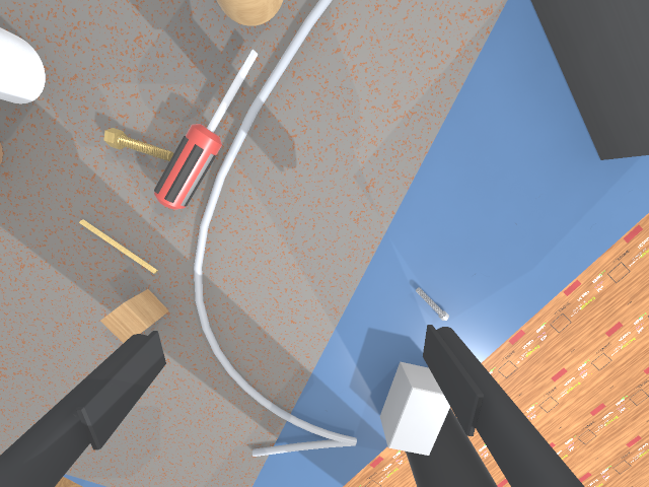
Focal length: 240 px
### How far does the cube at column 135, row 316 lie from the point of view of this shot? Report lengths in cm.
~14.5 cm

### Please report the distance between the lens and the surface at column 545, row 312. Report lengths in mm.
~890 mm

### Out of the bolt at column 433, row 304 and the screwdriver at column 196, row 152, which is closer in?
The screwdriver

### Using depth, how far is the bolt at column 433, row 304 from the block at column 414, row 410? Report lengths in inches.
~2.8 in

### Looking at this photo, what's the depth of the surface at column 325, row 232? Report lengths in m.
~0.157 m

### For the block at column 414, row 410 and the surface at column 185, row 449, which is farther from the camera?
The surface at column 185, row 449

